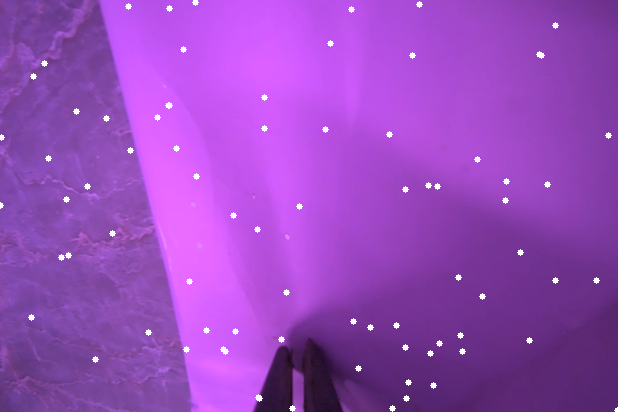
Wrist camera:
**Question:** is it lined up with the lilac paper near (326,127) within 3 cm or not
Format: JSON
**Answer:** {"answer": false}

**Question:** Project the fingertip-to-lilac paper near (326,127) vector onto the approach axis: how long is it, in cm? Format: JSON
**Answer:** {"answer_cm": 0.9}

